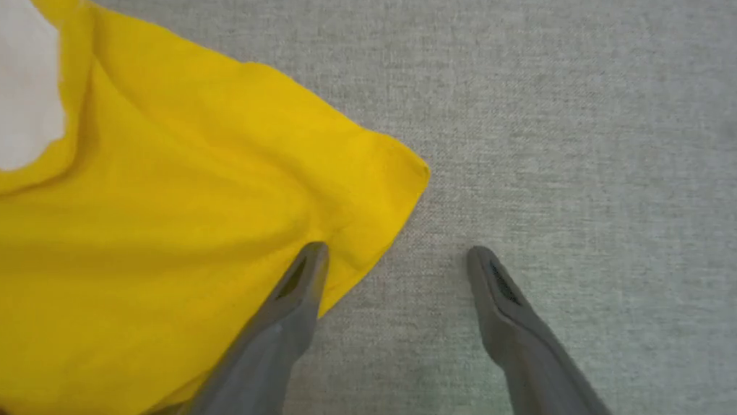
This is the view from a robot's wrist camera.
(1) How far into the scene is the spot at [523, 150], counting from the camera? Tell me briefly.
Solution: Roughly 116 millimetres.
(2) So how far is the spot at [523, 150] from the spot at [421, 226]? Tell me briefly.
Solution: Best guess: 43 millimetres.
(3) Camera-to-spot at [608, 264] range? Tell me briefly.
Solution: 108 millimetres, roughly.
(4) the spot at [550, 75] further than 89 millimetres from cam
Solution: yep
(5) From this vantage point, how far off is the spot at [485, 99]? Tell me briefly.
Solution: The depth is 120 millimetres.
(6) Calculate the distance from the spot at [680, 52] to the spot at [654, 66]. Tell me briefly.
Solution: Around 12 millimetres, point to point.
